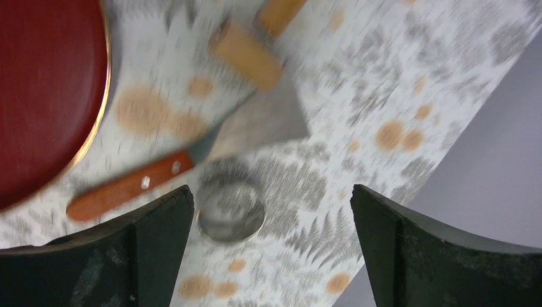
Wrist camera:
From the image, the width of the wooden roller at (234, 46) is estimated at 2.8 cm.
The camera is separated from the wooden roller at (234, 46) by 21.2 cm.
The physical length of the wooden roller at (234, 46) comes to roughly 6.3 cm.
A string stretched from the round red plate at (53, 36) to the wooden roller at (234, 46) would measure 13.1 cm.
